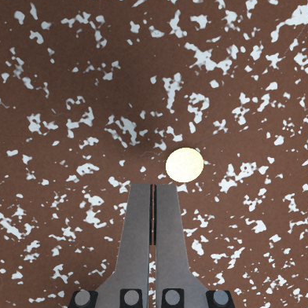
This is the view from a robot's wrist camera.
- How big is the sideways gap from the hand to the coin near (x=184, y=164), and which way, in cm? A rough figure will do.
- 2 cm right, approximately.
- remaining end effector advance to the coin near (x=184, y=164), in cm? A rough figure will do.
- The coin near (x=184, y=164): 3 cm.
